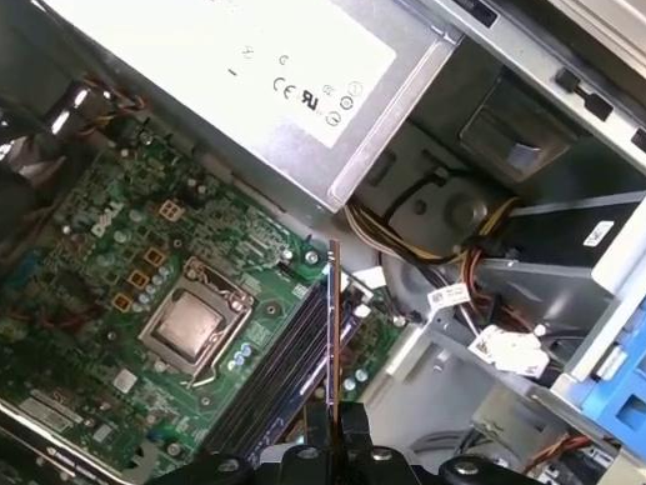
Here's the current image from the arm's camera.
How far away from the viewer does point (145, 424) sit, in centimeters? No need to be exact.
Around 30cm.
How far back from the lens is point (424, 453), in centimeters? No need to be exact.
Looks like 35cm.
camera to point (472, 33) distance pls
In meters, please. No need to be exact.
About 0.18m.
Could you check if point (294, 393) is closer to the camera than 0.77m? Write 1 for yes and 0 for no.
1
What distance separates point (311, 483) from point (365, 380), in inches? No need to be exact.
Looks like 9in.
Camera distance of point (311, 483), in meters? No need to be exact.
I'd estimate 0.10m.
